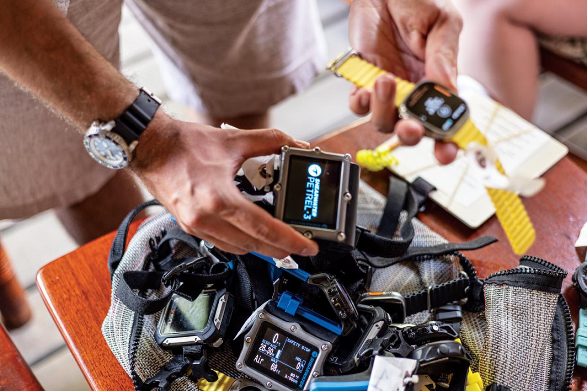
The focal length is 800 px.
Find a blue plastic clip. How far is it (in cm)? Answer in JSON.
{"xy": [305, 313], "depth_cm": 68.1}
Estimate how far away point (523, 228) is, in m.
0.68
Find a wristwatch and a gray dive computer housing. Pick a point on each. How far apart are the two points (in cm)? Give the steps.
Wristwatch: at (446, 128), depth ~ 66.1 cm
Gray dive computer housing: at (317, 194), depth ~ 65.1 cm
Difference across the image ~ 11.9 cm
Depth difference = 66.1 - 65.1 = 1.0 cm
Straight-line distance = sqrt(difference across the image**2 + depth difference**2) = sqrt(11.9**2 + 1.0**2) = 11.9 cm
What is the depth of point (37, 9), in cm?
67.8
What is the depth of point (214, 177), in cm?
63.6
